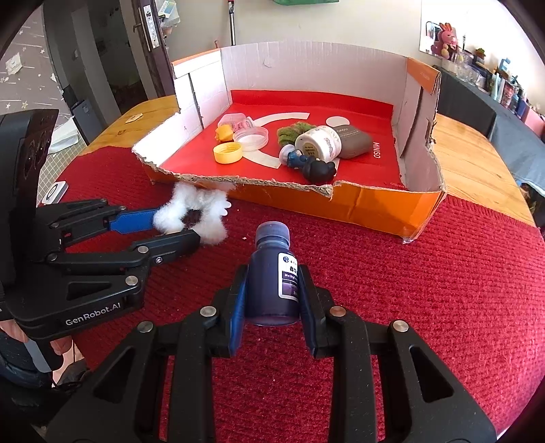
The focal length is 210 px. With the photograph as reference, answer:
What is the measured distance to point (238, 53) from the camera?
0.816ft

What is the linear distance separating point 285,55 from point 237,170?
19.8 centimetres

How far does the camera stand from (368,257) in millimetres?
138

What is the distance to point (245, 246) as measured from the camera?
0.155m

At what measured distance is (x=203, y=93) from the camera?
0.836 feet

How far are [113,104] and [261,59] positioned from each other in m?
2.797

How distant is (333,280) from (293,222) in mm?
56

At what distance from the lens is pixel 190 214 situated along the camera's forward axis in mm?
164

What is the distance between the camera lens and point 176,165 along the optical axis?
0.217 metres

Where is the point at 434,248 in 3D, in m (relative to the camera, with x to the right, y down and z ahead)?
(0.134, 0.025, 0.132)

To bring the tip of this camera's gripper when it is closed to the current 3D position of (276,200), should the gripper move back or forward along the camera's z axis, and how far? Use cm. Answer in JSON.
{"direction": "forward", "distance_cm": 2.7}

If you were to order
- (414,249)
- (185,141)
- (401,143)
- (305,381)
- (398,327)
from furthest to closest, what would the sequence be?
1. (185,141)
2. (401,143)
3. (414,249)
4. (305,381)
5. (398,327)

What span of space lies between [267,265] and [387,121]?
0.271 meters

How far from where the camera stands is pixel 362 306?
117 millimetres

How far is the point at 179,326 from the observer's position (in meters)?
0.072

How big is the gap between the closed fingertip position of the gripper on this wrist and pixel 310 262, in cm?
3.0

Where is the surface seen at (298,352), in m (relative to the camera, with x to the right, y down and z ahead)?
(0.017, 0.080, 0.106)

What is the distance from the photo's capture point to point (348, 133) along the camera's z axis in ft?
0.663

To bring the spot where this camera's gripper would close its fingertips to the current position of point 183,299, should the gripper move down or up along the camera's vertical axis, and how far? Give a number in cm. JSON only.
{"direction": "down", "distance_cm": 2.2}

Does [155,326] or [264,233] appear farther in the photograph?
[264,233]

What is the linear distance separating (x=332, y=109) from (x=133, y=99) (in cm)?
393.6

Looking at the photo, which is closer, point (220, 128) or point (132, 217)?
point (132, 217)

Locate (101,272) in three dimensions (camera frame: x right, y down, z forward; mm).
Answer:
(-92, 30, 83)

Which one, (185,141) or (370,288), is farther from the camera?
(185,141)

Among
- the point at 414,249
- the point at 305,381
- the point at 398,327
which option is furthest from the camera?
the point at 414,249

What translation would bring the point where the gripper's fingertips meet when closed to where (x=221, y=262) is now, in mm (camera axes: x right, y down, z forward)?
(-37, -3, 20)

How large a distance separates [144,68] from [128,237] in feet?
5.963
